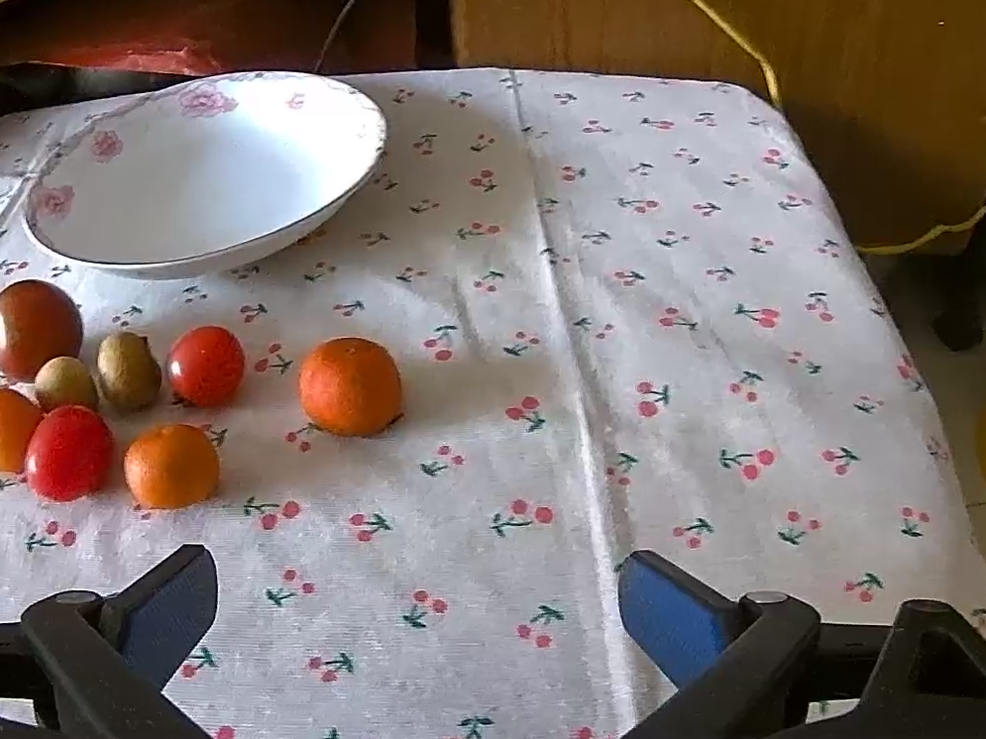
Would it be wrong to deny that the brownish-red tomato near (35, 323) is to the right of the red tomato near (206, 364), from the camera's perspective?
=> no
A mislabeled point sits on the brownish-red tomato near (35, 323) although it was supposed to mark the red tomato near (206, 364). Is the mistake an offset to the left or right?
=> left
